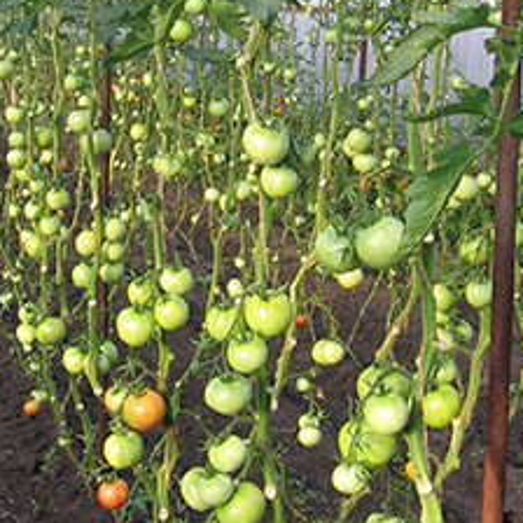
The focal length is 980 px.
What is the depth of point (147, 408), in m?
2.004
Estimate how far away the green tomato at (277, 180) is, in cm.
157.3
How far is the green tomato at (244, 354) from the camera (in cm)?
164.6
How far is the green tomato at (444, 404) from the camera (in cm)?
148.5
